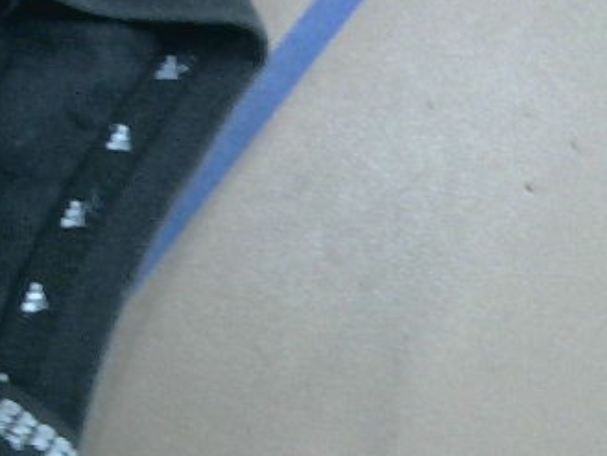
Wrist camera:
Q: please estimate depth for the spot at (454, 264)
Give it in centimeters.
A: 22.7 cm
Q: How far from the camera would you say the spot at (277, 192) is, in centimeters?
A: 20.9 cm
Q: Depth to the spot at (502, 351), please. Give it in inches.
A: 9.0 in
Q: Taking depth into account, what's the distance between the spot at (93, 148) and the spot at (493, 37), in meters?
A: 0.119 m
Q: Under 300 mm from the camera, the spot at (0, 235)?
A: Yes
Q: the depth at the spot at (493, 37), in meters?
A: 0.243 m
